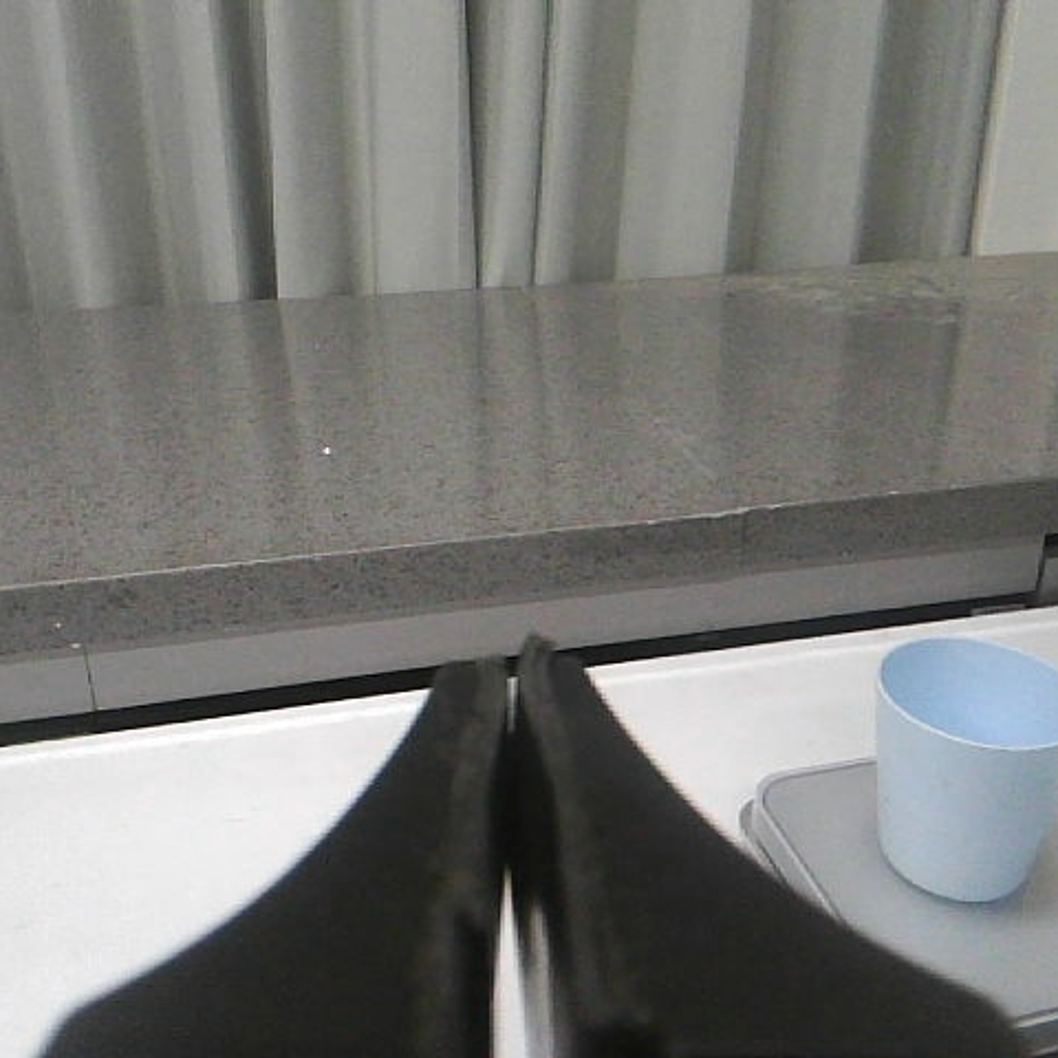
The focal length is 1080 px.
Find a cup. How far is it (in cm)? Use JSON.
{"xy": [979, 721], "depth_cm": 44.9}
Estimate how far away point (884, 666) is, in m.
0.439
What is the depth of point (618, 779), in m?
0.091
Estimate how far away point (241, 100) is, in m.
1.086
